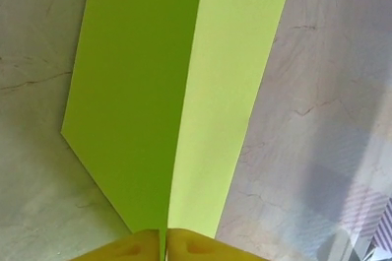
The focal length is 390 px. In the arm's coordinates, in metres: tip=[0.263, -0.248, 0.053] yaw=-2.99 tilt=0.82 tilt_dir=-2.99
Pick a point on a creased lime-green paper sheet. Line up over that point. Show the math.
Creased lime-green paper sheet: pixel (147, 62)
Where the gripper would land: (77, 188)
Gap right in the image ≈ 0.009 m
Gap up in the image ≈ 0.041 m
Image right, in the arm's axes = (cos(yaw), sin(yaw)) = (cos(-2.99), sin(-2.99)) = (-0.989, -0.151)
Image up, in the arm's axes = (-sin(yaw), cos(yaw)) = (0.151, -0.989)
Move = gap right × image right + gap up × image up = 0.009 × (-0.989, -0.151) + 0.041 × (0.151, -0.989) = (-0.003, -0.042) m
New position = tip + move = (0.263, -0.248) + (-0.003, -0.042) = (0.260, -0.290) m
Distance to move = √((-0.003)² + (-0.042)²) = 0.042 m
Lined up before moving (within 0.02 m)? 0.042 ≥ 0.02, so no
